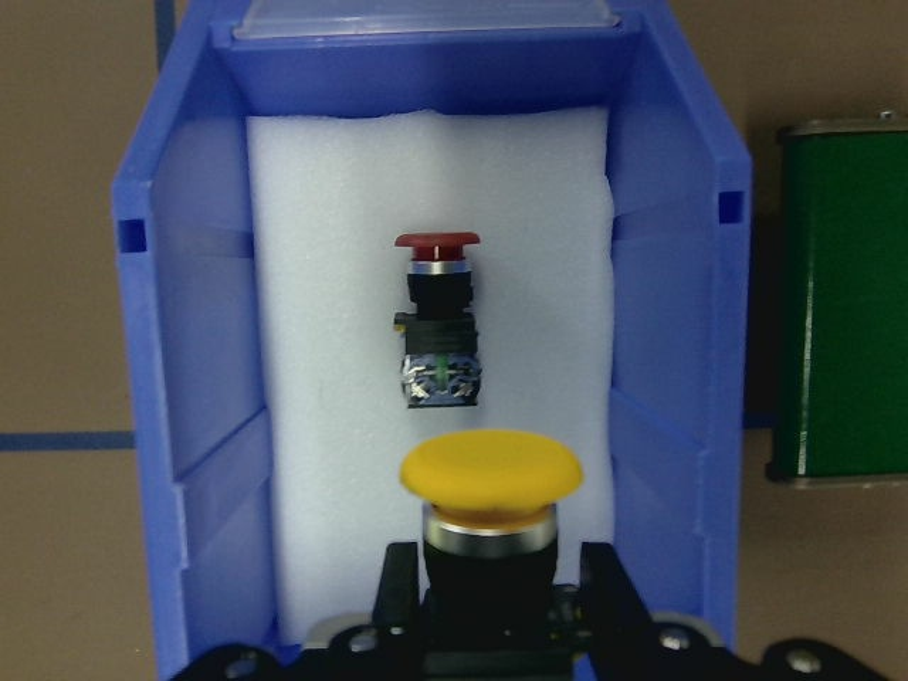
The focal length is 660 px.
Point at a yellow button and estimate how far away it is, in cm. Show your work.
Position in the image: (474, 471)
Edges: (400, 472), (580, 472)
Size in pixels = 580 − 400 = 180 px
Physical size ≈ 3.9 cm
Distance from the camera = focal length × physical size / size in pixels = 660 × 3.9 / 180 = 14.3 cm
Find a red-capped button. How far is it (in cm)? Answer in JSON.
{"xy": [436, 247], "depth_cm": 28.6}
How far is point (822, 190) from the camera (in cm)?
28.3
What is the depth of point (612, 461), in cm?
33.2
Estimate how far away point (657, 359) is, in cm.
26.7
